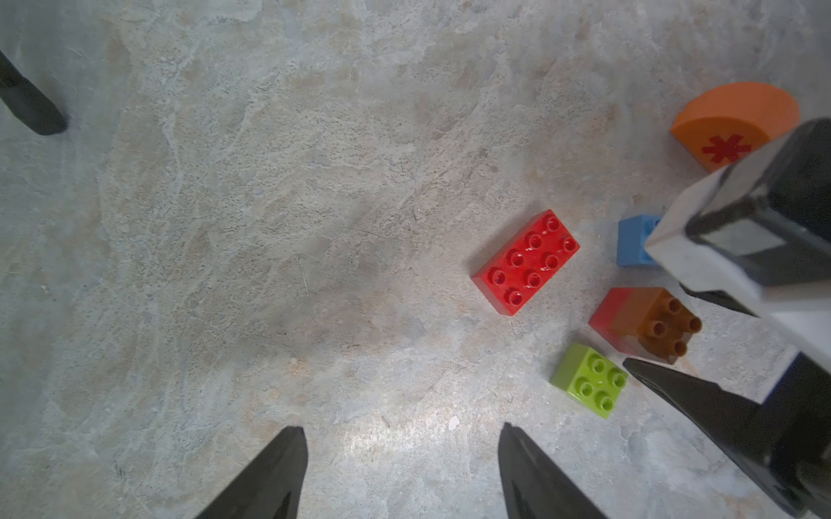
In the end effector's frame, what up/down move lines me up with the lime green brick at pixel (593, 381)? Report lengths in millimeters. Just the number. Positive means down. 52
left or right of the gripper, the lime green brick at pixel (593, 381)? right
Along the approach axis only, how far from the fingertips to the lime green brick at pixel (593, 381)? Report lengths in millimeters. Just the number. 73
